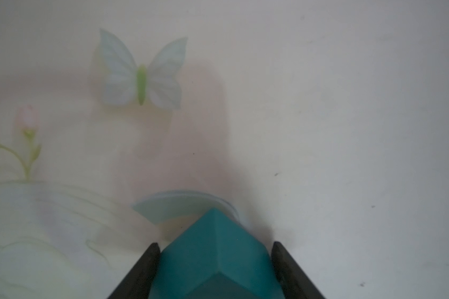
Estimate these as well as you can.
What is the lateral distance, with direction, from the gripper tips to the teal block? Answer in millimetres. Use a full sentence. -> For the fingers to line up with the teal block, the hand should shift 1 mm to the left.
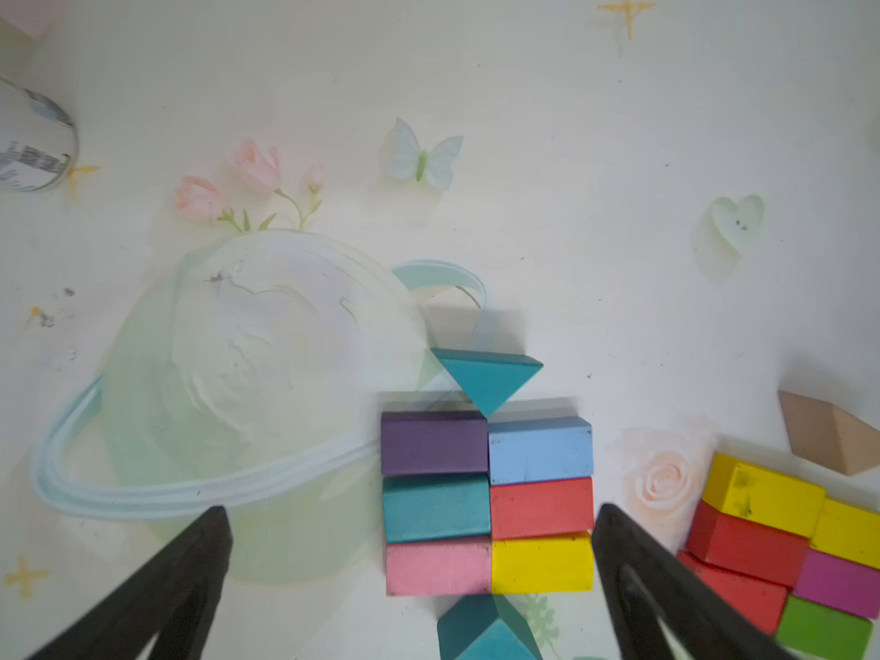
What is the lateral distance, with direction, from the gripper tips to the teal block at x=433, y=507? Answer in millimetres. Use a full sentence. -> For the fingers to line up with the teal block at x=433, y=507, the hand should shift 9 mm to the right.
